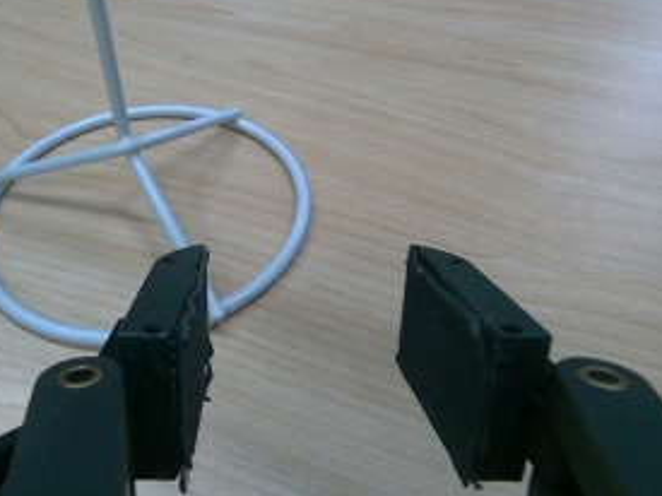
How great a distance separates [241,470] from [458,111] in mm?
202

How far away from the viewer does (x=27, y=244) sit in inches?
7.50

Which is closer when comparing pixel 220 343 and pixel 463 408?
pixel 463 408

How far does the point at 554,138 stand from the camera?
0.261m

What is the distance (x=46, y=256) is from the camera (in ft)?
0.615

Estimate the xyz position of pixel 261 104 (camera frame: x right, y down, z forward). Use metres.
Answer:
(-0.036, -0.073, 0.264)

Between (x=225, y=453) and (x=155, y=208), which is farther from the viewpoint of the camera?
(x=155, y=208)

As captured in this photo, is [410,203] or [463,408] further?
[410,203]

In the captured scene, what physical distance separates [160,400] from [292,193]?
0.514 feet

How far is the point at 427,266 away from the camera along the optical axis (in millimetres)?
98

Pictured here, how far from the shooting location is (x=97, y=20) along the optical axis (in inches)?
6.25

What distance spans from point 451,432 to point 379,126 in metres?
0.193

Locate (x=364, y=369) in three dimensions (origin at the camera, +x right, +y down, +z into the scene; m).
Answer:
(0.010, 0.039, 0.169)

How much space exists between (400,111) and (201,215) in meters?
0.118

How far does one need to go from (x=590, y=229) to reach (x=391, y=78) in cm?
12.9

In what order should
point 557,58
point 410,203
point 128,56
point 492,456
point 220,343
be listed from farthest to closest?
point 557,58 > point 128,56 > point 410,203 > point 220,343 > point 492,456

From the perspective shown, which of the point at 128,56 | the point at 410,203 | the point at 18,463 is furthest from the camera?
the point at 128,56

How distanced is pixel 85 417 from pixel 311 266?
14.1 cm

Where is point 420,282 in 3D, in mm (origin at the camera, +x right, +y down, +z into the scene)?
(16, 6, 97)

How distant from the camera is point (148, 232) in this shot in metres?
0.200

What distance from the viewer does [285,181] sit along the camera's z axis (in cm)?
22.6

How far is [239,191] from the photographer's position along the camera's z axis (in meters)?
0.220

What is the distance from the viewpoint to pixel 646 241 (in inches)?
8.64
